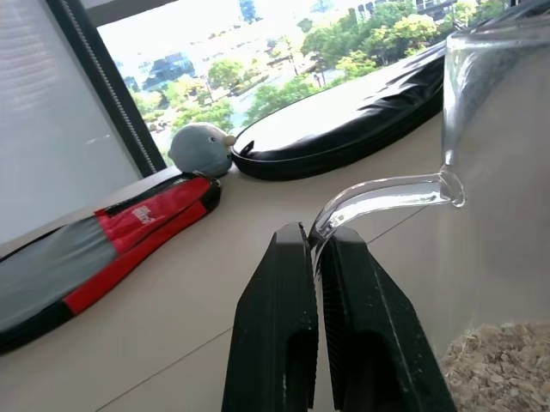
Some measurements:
What's the range from the camera to point x=525, y=376? Give it in centimetres. No need to be exact. Say it as you would aloud.
twelve centimetres
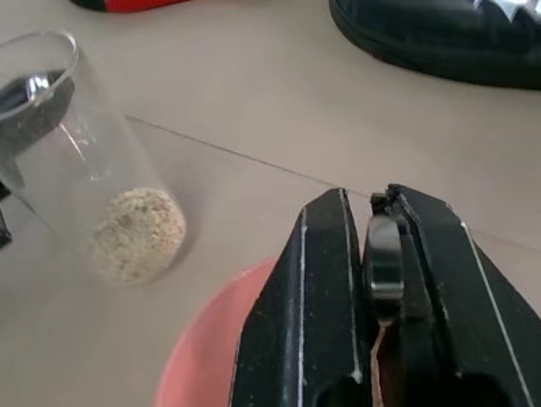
What's the range from the camera to point x=52, y=308? Give it in centimetres. No need to be exact. Say it as you would aloud.
thirty-three centimetres
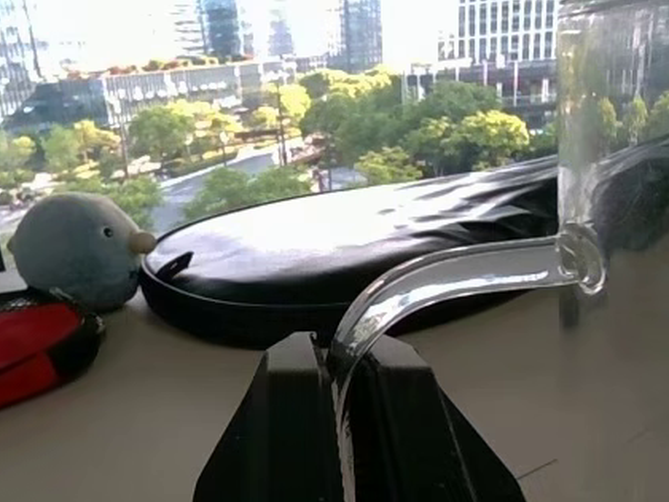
What's the range from the camera to point x=269, y=434? Give it in centimetres. No need to be exact. Say it as you would aloud.
seven centimetres
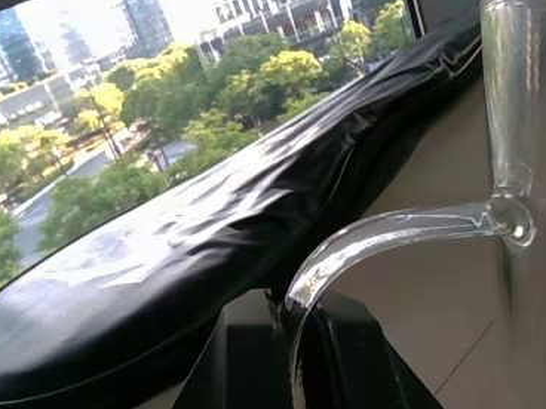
What's the range from the camera to point x=156, y=348? Give it in centimetres. No need to be exact. Say it as you would aloud.
thirty centimetres
